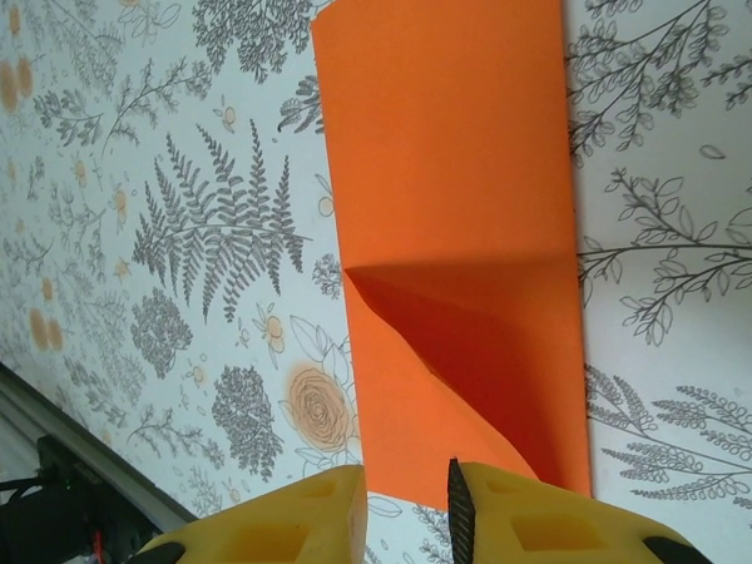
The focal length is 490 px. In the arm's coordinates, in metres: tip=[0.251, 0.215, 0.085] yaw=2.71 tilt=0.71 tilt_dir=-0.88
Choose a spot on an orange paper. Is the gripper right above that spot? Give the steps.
Orange paper: at (444, 88)
Where the gripper would land: (551, 383)
Gap right in the picture: about -0.038 m
Gap up in the picture: about 0.092 m
Picture right, in the arm's axes = (cos(yaw), sin(yaw)) = (cos(2.71), sin(2.71)) = (-0.908, 0.418)
Picture up, in the arm's axes = (-sin(yaw), cos(yaw)) = (-0.418, -0.908)
Move = gap right * picture right + gap up * picture up = -0.038 * (-0.908, 0.418) + 0.092 * (-0.418, -0.908) = (-0.004, -0.099) m
Goal = tip + move = (0.251, 0.215) + (-0.004, -0.099) = (0.247, 0.116) m
Distance to move = sqrt((-0.004)^2 + (-0.099)^2) = 0.099 m
Lined up (within 0.02 m)? 0.099 >= 0.02, so no
